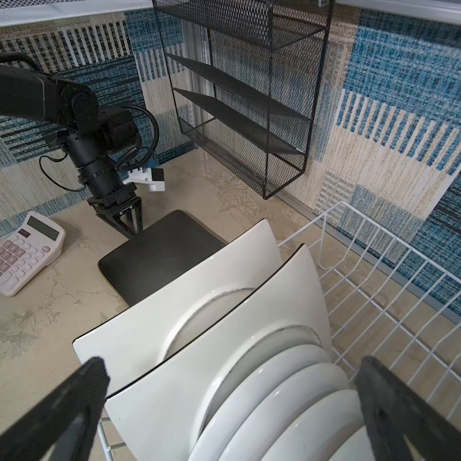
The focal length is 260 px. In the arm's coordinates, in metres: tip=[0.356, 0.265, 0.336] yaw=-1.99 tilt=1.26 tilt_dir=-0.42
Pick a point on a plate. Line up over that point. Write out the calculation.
Plate: pixel (314, 436)
Going straight down, the gripper lands at: (229, 444)
Offset right in the picture ≈ 0.065 m
Offset up in the picture ≈ 0.004 m
Picture right, in the arm's axes = (cos(yaw), sin(yaw)) = (cos(-1.99), sin(-1.99)) = (-0.407, -0.913)
Picture up, in the arm's axes = (-sin(yaw), cos(yaw)) = (0.913, -0.407)
Move = offset right * picture right + offset up * picture up = 0.065 * (-0.407, -0.913) + 0.004 * (0.913, -0.407) = (-0.023, -0.061) m
New position = tip + move = (0.356, 0.265) + (-0.023, -0.061) = (0.333, 0.204) m
Distance to move = sqrt((-0.023)^2 + (-0.061)^2) = 0.065 m
Lined up to begin with (within 0.02 m)? 0.065 >= 0.02, so no
